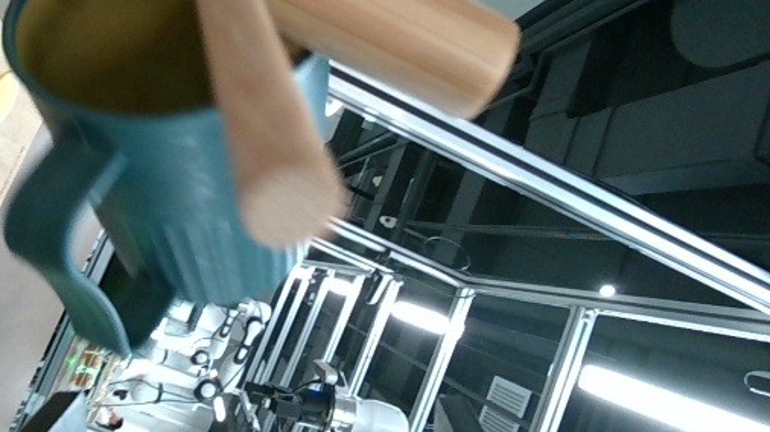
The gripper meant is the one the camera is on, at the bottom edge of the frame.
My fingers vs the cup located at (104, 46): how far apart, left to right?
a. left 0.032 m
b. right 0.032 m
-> a
